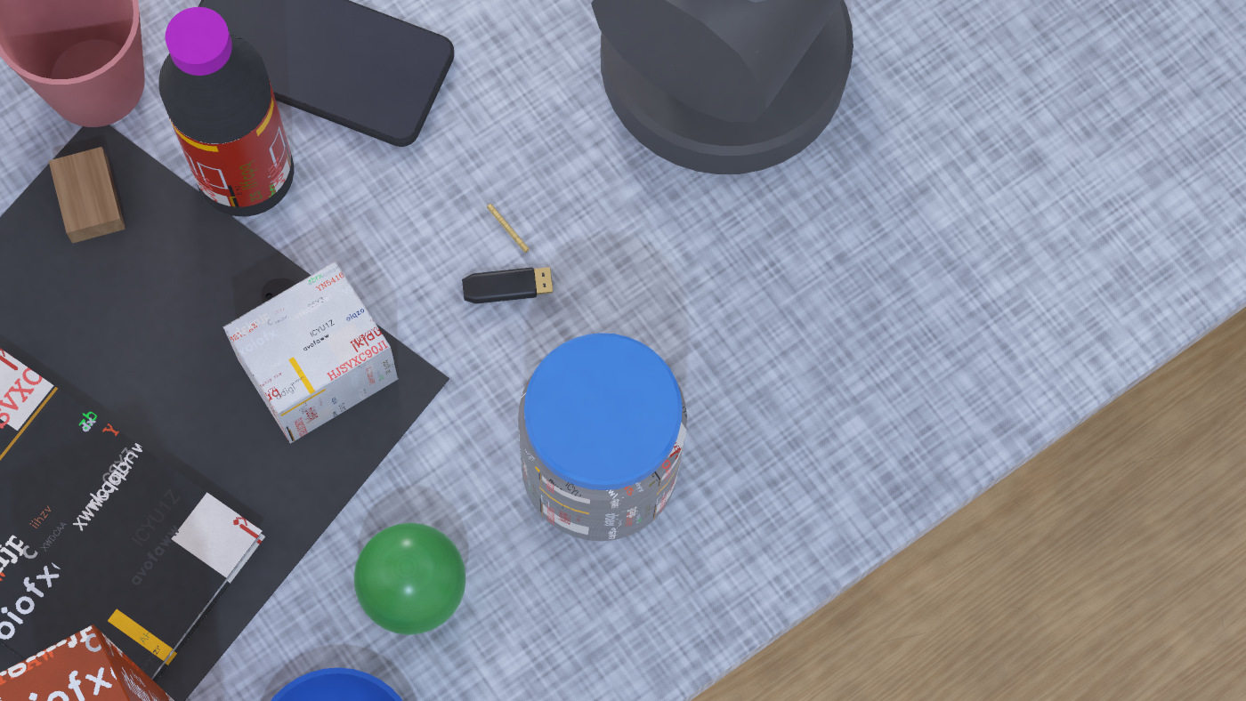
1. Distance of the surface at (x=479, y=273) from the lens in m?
1.23 meters
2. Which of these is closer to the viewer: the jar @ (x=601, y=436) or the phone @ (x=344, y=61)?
the jar
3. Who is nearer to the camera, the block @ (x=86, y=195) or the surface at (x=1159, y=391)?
the block @ (x=86, y=195)
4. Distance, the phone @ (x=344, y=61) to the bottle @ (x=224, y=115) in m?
0.15 meters
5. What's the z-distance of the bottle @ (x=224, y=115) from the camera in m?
1.12 meters
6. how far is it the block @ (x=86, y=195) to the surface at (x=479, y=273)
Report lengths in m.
0.22 meters
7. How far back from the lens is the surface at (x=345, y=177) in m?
1.25 meters
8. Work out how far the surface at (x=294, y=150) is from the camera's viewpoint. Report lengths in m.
1.25 meters
